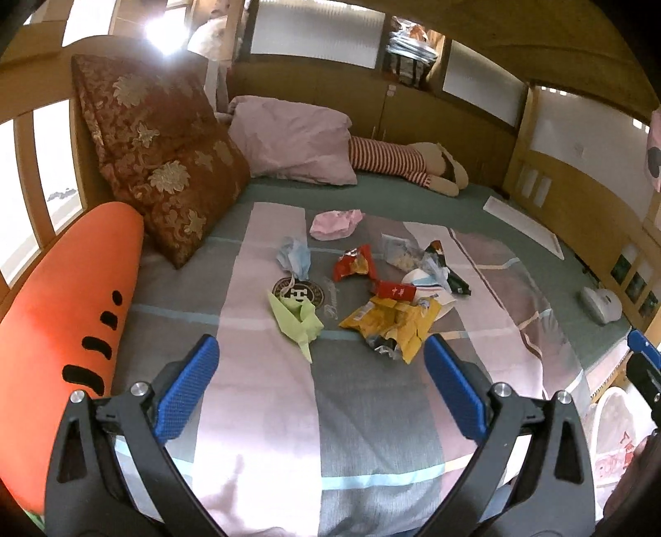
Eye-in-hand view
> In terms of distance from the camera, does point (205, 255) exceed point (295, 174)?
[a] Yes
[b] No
[b] No
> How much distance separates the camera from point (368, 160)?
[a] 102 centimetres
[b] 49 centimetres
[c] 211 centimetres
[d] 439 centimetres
[a] 102 centimetres
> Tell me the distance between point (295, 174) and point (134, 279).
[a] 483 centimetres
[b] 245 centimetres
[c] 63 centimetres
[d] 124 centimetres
[c] 63 centimetres
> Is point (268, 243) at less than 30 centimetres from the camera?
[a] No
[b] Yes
[a] No
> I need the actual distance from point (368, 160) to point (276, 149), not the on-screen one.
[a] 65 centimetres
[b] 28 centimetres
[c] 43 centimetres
[c] 43 centimetres
